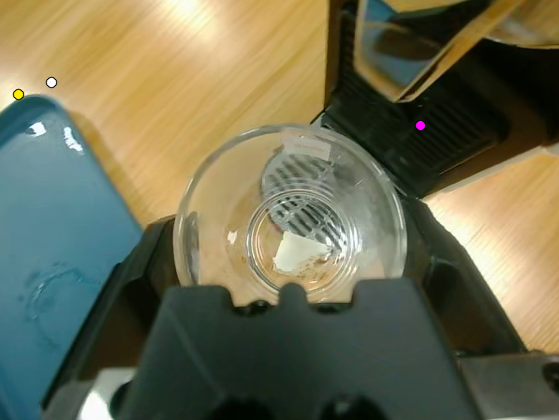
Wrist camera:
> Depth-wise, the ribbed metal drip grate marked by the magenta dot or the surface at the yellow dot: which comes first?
the ribbed metal drip grate marked by the magenta dot
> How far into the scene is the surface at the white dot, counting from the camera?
235mm
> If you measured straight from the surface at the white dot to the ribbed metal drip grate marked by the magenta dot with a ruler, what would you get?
281mm
